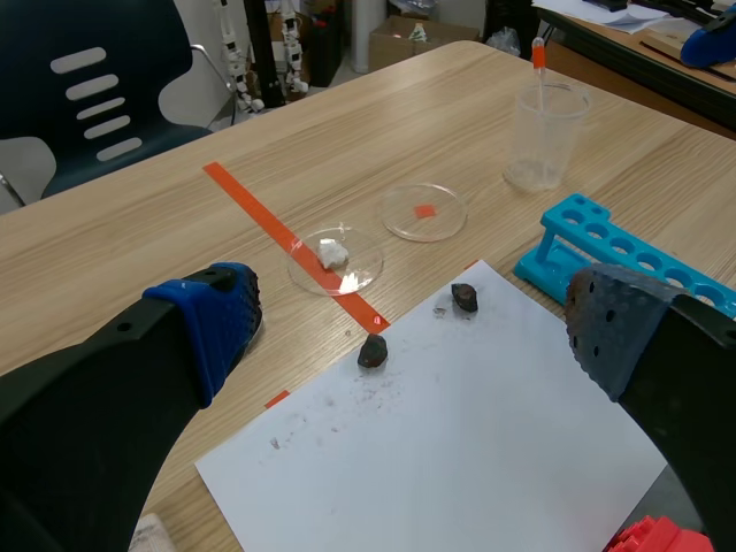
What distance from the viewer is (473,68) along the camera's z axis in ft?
2.39

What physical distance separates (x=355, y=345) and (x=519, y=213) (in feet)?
0.78

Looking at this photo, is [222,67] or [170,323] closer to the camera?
[170,323]

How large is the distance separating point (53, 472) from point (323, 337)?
0.32 meters

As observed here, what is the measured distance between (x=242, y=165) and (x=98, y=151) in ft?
2.30

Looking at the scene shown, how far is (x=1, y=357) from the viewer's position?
0.36 m

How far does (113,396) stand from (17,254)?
1.593 feet

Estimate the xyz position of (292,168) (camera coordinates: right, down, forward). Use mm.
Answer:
(-95, -138, 540)

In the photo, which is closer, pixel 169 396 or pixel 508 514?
pixel 169 396

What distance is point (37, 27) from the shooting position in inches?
33.05

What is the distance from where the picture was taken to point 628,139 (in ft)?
1.91

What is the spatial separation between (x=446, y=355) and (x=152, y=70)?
1019 mm

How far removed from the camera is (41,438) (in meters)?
0.06

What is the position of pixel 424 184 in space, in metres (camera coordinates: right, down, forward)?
(0.061, -0.114, 0.518)

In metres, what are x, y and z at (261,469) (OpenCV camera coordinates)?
(-0.075, 0.126, 0.304)

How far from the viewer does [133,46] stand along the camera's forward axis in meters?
0.96

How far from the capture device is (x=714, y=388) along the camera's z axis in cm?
7.6

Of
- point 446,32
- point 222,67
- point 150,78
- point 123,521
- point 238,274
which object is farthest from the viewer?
point 446,32

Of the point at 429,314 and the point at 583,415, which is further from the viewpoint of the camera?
the point at 429,314

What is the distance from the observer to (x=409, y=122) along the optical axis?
610mm

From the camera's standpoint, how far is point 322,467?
0.30m

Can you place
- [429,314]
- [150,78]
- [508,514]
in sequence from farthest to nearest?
1. [150,78]
2. [429,314]
3. [508,514]

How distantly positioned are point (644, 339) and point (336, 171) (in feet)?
1.57
